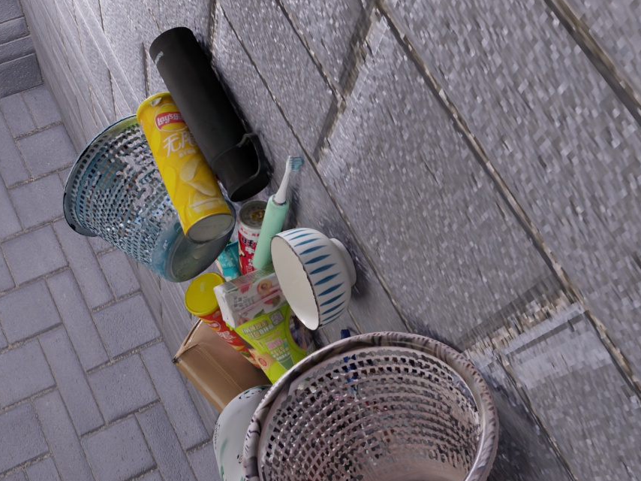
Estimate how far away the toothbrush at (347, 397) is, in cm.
89.5
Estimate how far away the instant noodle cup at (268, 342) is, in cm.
99.6
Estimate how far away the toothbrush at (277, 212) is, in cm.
85.9
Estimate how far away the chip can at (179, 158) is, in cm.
94.3
